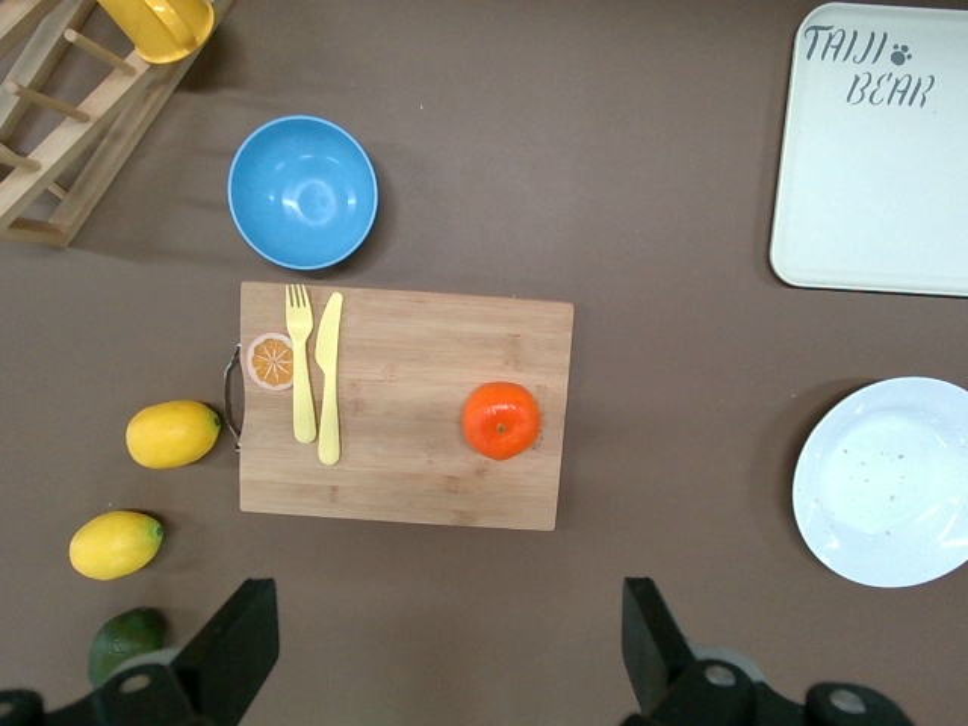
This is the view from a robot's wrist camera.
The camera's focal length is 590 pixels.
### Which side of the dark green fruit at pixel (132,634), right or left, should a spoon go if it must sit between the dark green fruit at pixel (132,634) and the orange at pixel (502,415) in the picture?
right

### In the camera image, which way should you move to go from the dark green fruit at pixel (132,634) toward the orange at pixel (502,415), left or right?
right

